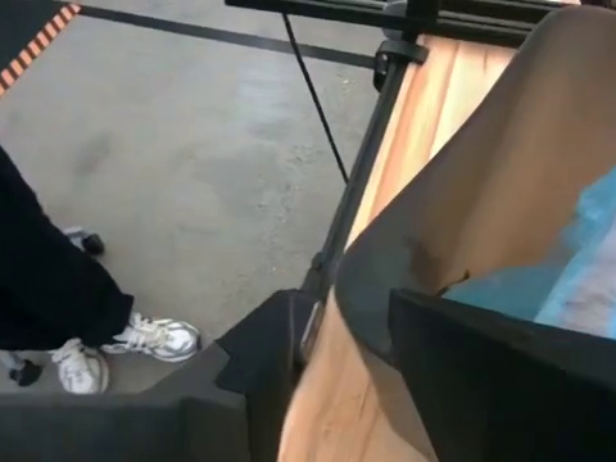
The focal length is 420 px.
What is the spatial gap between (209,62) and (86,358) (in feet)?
4.06

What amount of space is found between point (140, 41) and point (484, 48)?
5.660 ft

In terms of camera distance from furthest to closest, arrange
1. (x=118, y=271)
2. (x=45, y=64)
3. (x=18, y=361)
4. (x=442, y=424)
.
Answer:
1. (x=45, y=64)
2. (x=118, y=271)
3. (x=18, y=361)
4. (x=442, y=424)

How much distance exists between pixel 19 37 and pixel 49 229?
5.343 feet

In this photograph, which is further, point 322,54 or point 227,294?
point 322,54

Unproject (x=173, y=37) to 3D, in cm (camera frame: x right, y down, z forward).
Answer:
(-59.2, -85.0, 181.5)

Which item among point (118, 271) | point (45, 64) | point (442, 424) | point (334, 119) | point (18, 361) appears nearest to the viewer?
point (442, 424)

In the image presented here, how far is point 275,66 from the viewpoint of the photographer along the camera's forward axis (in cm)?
168.2

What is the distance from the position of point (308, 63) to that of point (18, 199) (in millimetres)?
1254

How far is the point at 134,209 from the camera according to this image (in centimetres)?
136.8

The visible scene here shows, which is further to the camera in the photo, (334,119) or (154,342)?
(334,119)

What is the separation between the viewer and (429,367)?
0.08 metres

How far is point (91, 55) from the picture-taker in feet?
5.88

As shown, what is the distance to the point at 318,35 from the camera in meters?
1.75

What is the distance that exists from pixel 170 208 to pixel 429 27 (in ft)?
3.43

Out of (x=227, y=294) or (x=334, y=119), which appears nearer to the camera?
(x=227, y=294)

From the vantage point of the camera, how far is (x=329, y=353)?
34.7 centimetres

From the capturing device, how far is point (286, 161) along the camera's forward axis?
4.695ft

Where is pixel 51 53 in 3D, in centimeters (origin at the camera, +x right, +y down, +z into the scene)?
(-114.2, -79.2, 182.0)

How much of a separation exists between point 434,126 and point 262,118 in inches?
45.48

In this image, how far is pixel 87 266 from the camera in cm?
92.6

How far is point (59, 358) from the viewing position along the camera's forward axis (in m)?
1.02

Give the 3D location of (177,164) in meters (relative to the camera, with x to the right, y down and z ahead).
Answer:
(-0.459, -0.232, 1.453)
